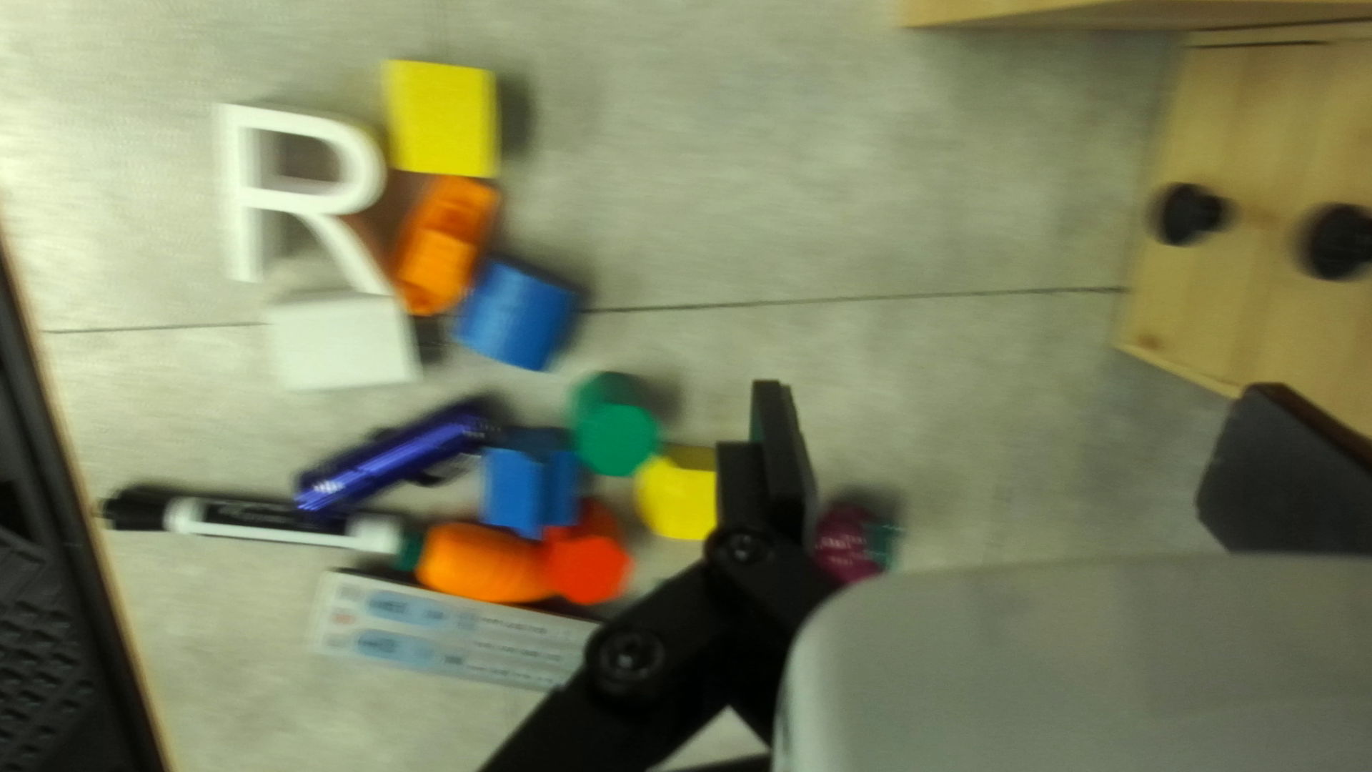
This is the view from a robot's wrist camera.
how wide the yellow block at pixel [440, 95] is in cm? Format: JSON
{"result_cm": 3.9}

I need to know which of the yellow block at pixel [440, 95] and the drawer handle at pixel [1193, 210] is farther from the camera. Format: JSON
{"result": "drawer handle"}

